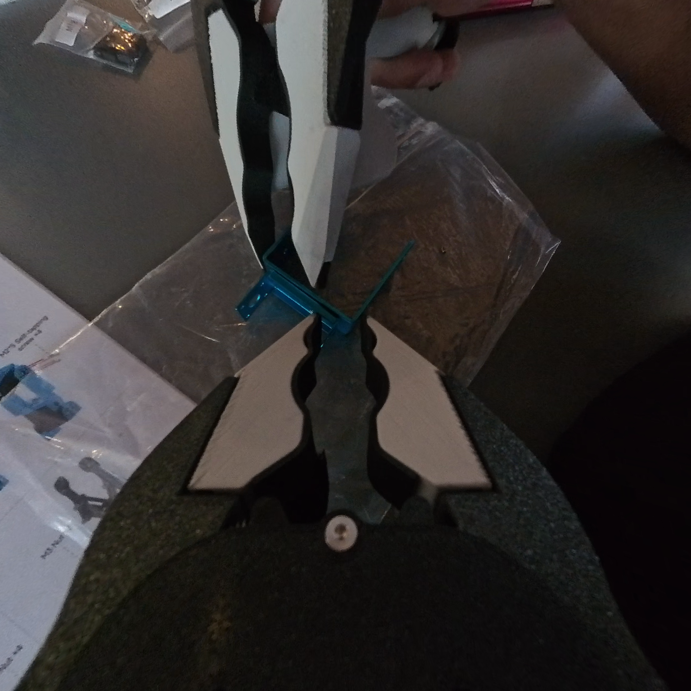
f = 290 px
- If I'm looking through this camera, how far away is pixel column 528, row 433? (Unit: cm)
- ~16.6cm
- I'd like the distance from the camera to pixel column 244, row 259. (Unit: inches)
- ~6.6in
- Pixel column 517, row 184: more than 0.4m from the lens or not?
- Nope
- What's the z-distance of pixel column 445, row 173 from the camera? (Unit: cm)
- ~20.0cm
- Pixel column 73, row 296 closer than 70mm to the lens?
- Nope
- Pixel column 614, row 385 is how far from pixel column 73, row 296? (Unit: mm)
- ~314mm
